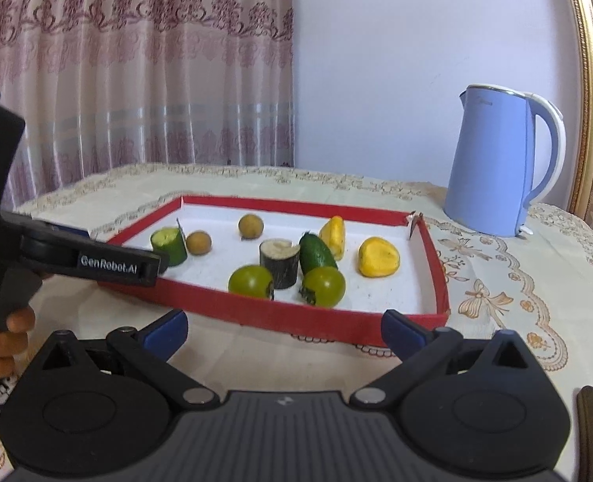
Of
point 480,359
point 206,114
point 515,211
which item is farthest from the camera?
point 206,114

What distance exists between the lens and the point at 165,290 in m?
0.21

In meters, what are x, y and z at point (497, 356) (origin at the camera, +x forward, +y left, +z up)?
(0.066, -0.059, -0.034)

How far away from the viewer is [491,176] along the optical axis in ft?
1.18

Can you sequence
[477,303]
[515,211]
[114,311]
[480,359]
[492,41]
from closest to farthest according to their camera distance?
[480,359], [114,311], [477,303], [515,211], [492,41]

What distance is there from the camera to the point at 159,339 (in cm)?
9.4

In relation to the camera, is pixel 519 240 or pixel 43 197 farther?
pixel 43 197

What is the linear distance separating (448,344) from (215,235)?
0.30m

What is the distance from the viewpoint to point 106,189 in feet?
1.78

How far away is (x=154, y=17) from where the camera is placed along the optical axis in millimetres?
734

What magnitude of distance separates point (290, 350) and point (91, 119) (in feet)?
3.31

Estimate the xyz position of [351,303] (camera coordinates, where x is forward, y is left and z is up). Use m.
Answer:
(0.237, -0.046, -0.052)

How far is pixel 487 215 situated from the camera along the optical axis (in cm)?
37.6

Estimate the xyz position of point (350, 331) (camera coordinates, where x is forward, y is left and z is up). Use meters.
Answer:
(0.187, -0.036, -0.060)

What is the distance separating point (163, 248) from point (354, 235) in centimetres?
21.4

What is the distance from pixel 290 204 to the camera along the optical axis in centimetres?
35.9

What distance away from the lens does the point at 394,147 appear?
109.4 centimetres

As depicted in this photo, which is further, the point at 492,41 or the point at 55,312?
the point at 492,41

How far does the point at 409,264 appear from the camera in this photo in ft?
0.95

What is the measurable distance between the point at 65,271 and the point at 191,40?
1091 millimetres

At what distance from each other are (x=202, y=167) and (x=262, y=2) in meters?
0.94

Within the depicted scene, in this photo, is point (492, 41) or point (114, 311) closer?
point (114, 311)

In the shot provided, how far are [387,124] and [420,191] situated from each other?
655mm
